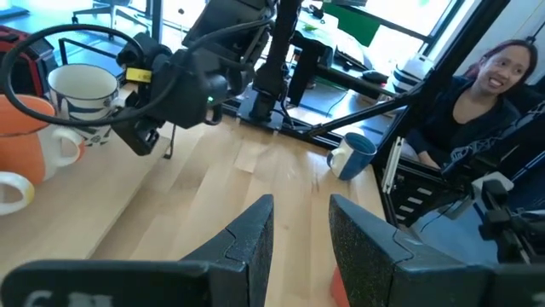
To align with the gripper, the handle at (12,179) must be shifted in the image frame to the right.
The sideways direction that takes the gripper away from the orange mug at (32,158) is right.
